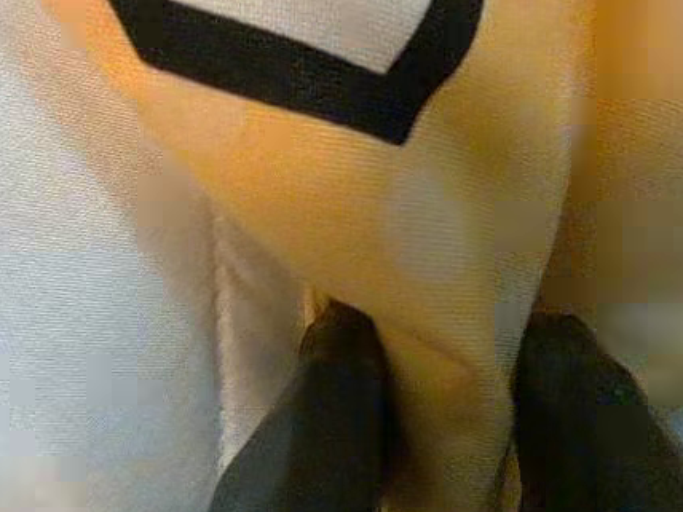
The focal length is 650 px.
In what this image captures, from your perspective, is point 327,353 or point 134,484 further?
point 134,484

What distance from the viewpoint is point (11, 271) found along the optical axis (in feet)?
0.275

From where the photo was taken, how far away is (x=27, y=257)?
3.29 inches

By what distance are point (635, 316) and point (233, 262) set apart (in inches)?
2.29

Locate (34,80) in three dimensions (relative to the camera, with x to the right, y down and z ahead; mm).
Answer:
(-34, -20, 76)

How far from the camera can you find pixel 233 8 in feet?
0.208

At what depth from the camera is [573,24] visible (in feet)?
0.211

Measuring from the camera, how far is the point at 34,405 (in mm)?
88

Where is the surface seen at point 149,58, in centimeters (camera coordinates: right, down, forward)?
(-1.9, -2.0, 6.8)

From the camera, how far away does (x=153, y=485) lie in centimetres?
9.5

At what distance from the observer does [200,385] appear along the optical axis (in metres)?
0.092

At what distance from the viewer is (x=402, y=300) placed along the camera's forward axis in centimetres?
7.0

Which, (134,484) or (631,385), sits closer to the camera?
(631,385)

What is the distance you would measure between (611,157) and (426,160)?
26 millimetres

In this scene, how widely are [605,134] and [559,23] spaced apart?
1.6cm

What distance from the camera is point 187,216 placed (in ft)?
0.269

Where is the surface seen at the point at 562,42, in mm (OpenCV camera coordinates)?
(22, -21, 64)

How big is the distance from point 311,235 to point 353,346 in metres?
0.014

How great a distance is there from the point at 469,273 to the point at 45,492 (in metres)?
0.067

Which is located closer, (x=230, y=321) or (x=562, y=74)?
(x=562, y=74)

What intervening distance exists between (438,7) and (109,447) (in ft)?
0.235
